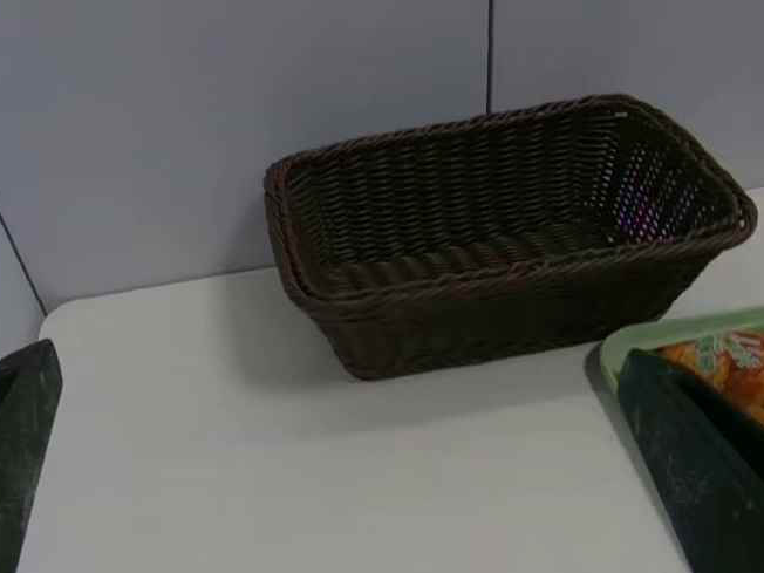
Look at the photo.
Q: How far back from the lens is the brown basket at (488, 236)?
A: I'd estimate 63.2 cm.
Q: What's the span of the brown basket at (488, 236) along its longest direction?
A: It's 29.3 cm long.
